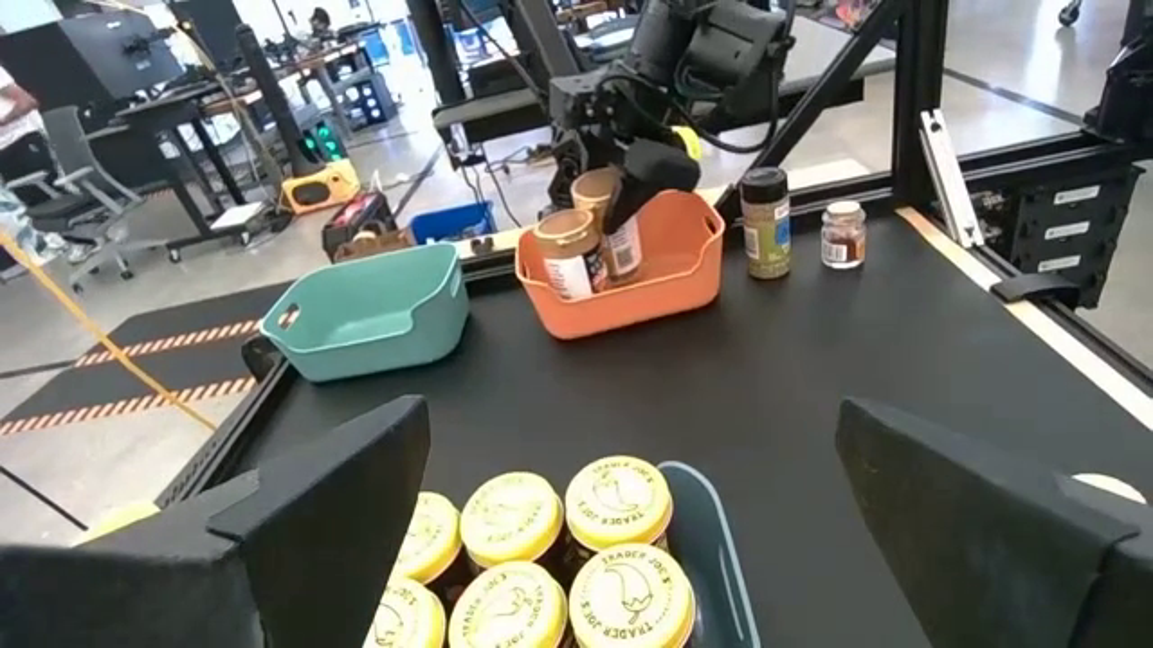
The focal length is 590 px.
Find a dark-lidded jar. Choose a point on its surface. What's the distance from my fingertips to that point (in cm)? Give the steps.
Where the fingertips would meet: at (635, 431), depth: about 11.0 cm
Dark-lidded jar: at (766, 220), depth: about 57.2 cm
Ahead = object depth - fingertip depth = 57.2 - 11.0 = 46.2 cm
Right of the fingertips: about 17.1 cm
Down from the fingertips: about -12.6 cm
Straight-line distance = sqrt(ahead^2 + right^2 + down^2) = sqrt(46.2^2 + 17.1^2 + (-12.6)^2) = 50.8 cm
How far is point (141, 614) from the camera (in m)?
0.046
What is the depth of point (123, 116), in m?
3.525
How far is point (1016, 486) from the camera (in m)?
0.069
